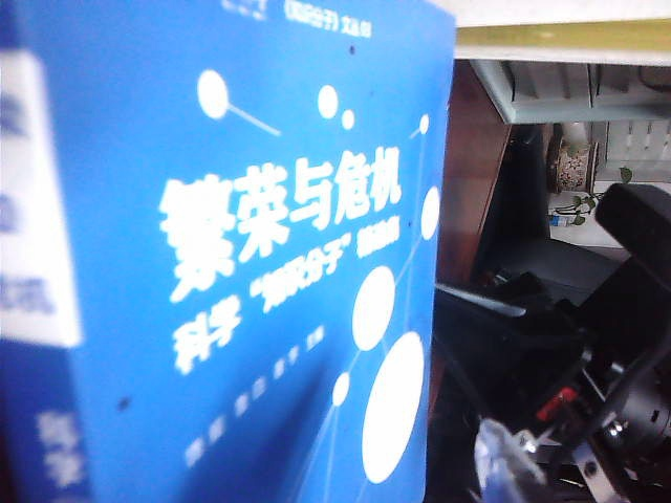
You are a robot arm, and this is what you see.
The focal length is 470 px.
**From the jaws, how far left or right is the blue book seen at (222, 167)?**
It's 0.013 meters left.

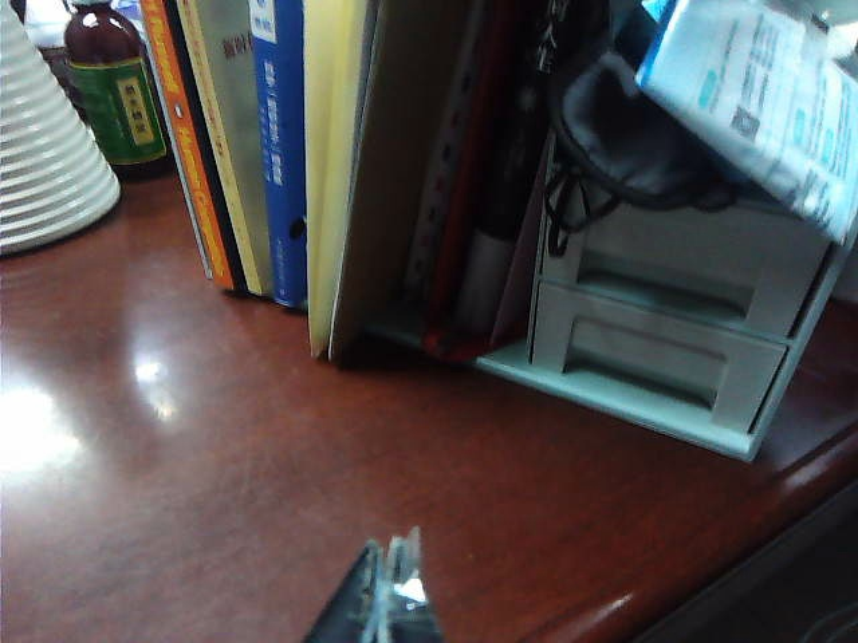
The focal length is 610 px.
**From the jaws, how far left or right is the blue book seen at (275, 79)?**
It's 0.076 meters left.

